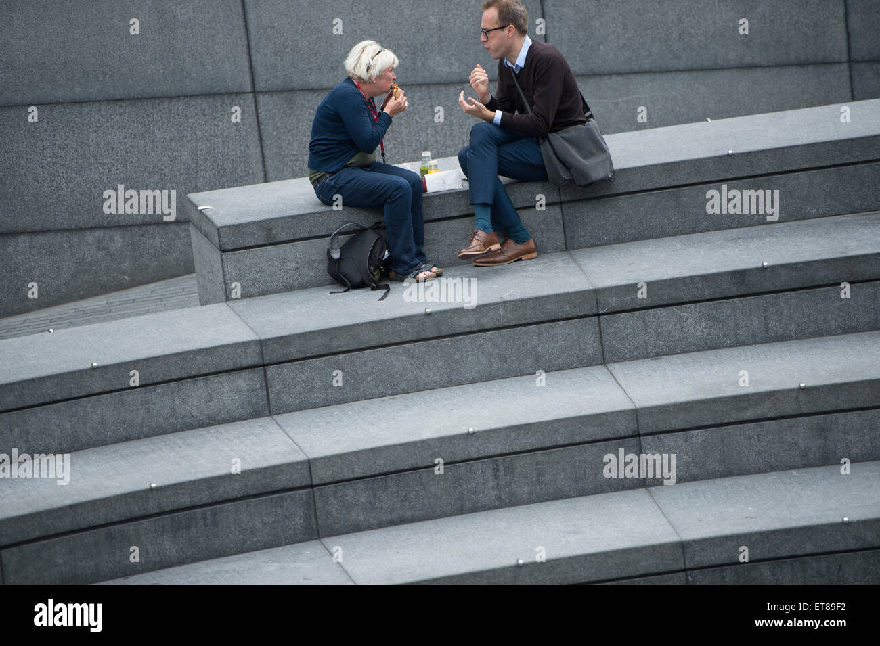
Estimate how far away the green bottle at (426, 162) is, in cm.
1335.9
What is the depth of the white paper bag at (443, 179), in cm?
1300.8
